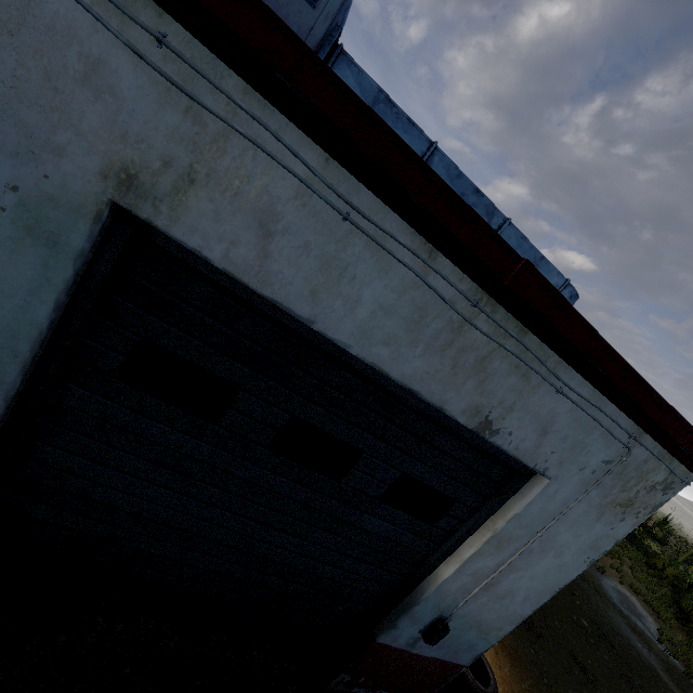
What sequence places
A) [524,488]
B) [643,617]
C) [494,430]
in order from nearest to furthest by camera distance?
[494,430], [524,488], [643,617]

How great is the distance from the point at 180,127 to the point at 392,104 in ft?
6.10

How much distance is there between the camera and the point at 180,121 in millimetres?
1573

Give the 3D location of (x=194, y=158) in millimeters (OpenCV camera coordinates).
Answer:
(-719, -887, 1637)

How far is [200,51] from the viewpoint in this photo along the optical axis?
1.49 metres

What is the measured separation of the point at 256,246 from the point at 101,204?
0.73 meters

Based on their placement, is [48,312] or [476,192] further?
[476,192]

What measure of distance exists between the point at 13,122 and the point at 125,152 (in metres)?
0.43

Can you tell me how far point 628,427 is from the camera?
2.83 meters

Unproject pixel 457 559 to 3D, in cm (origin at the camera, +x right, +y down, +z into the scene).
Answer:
(103, 198, 322)

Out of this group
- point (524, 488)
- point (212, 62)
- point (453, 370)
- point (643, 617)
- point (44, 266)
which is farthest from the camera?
point (643, 617)

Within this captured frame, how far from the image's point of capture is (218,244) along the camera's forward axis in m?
1.80

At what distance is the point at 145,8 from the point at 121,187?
2.33ft

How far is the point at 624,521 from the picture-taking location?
3.34 metres

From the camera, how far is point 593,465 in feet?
9.67

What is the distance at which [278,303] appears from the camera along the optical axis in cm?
197

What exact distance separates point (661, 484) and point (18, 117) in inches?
203

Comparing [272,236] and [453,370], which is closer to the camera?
[272,236]

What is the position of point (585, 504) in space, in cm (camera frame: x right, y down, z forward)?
(216, 143, 314)

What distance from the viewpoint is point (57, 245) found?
5.53 feet

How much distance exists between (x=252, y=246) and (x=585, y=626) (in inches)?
528

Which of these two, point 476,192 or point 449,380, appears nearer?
point 449,380

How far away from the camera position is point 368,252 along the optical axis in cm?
194
